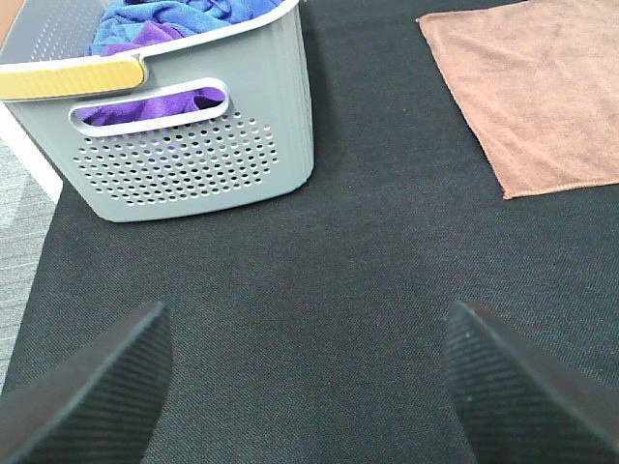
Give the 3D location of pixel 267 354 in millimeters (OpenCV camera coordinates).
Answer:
(-31, 112, 374)

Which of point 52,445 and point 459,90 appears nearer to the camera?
point 52,445

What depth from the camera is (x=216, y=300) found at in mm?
410

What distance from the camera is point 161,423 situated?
13.78 inches

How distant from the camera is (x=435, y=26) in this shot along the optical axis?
0.634m

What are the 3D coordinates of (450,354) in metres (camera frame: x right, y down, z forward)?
(0.035, 0.035, 0.118)

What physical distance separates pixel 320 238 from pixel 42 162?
314mm

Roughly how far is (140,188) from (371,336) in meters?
0.240

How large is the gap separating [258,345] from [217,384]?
4.2cm

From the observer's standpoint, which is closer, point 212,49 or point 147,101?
point 212,49

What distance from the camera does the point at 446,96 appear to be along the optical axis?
0.543 metres

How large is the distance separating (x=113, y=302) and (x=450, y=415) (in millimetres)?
290

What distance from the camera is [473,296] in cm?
38.4

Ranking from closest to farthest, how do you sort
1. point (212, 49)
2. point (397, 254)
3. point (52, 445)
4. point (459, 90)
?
point (52, 445) < point (212, 49) < point (397, 254) < point (459, 90)

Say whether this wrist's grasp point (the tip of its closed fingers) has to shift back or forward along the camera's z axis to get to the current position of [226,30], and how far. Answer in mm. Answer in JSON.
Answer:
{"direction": "forward", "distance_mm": 198}

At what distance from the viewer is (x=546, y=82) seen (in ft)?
1.761

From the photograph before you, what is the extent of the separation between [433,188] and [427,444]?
0.754 ft

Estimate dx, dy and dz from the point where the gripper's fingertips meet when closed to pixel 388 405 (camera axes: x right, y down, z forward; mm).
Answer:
(57, 106, 218)

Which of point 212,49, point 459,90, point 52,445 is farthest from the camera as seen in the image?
point 459,90

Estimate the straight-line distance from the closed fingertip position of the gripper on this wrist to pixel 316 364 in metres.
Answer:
0.258

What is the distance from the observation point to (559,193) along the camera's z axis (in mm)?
438

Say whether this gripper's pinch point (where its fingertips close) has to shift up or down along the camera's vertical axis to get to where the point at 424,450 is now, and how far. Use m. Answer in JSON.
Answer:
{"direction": "down", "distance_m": 0.127}

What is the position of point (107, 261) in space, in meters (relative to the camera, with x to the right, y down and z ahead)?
(-0.188, 0.048, 0.451)

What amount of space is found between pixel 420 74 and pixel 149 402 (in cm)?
53.9

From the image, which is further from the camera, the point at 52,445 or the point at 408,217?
the point at 408,217

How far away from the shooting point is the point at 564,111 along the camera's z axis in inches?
19.87

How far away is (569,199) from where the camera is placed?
1.422ft
